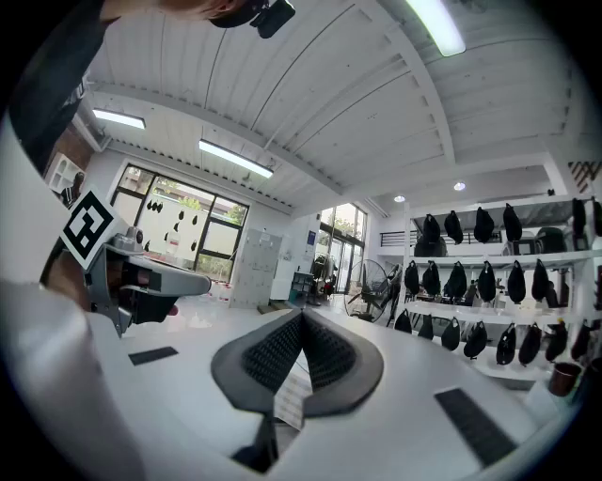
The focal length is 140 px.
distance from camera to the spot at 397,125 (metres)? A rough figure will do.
1.21 metres
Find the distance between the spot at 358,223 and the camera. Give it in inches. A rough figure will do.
251 inches
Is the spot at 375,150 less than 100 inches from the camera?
Yes
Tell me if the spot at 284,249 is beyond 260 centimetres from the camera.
Yes
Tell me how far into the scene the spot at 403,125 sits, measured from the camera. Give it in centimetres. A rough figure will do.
118 centimetres
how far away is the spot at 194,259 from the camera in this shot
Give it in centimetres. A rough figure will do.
293 centimetres
